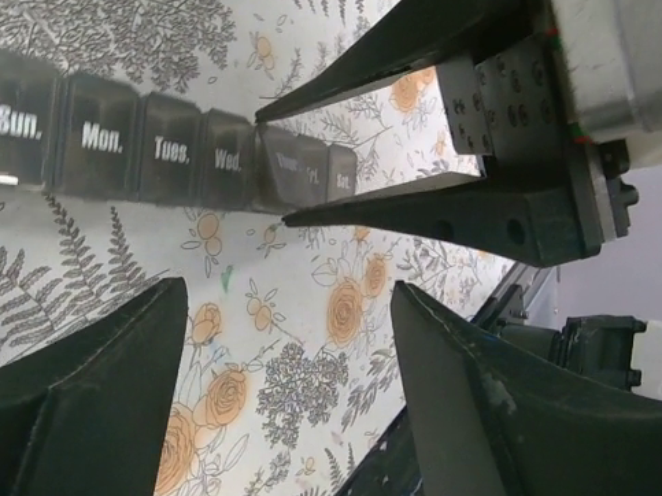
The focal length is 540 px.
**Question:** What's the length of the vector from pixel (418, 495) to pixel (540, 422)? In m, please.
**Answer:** 0.422

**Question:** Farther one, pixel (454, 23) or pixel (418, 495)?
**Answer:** pixel (418, 495)

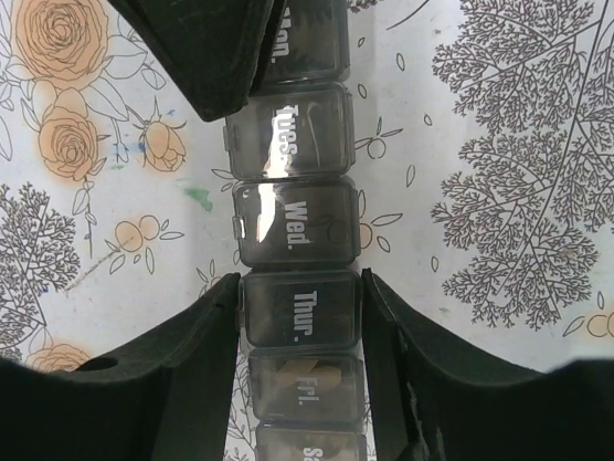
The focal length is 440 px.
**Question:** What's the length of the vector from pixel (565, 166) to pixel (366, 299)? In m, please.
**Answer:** 0.080

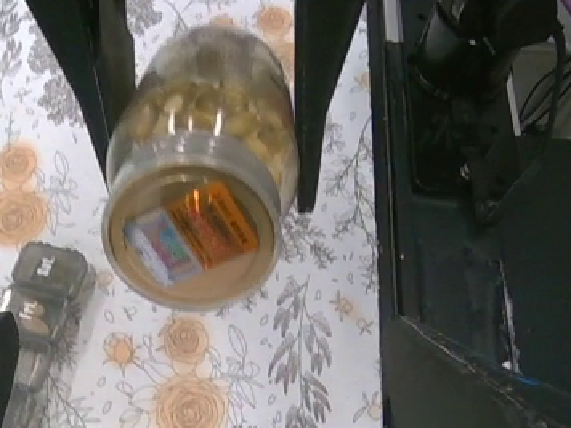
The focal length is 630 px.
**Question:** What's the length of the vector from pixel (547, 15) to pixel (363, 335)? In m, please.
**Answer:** 0.206

